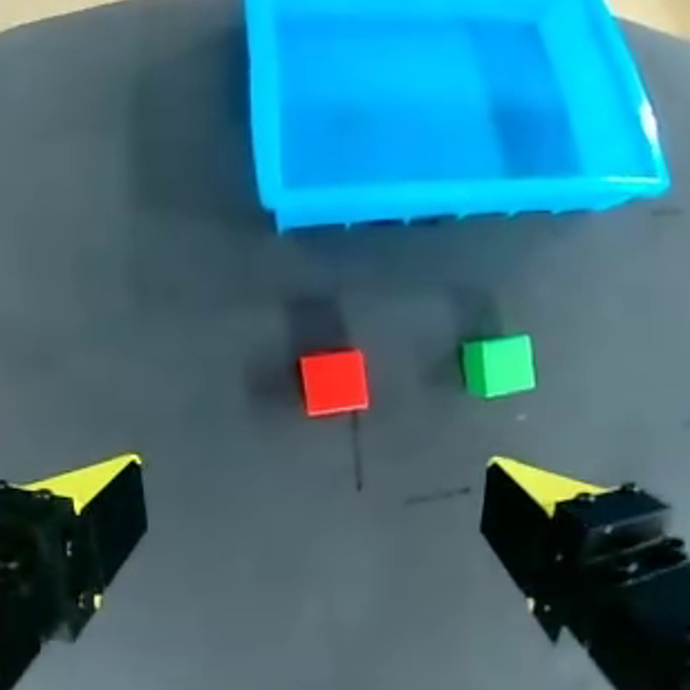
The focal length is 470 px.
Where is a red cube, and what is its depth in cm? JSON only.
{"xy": [332, 377], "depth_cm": 22.9}
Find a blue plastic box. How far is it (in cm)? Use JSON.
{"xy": [437, 75], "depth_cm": 27.6}
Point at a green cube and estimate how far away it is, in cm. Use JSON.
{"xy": [498, 366], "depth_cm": 23.3}
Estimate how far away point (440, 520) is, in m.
0.25
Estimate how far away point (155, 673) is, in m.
0.23
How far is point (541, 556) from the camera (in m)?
0.07
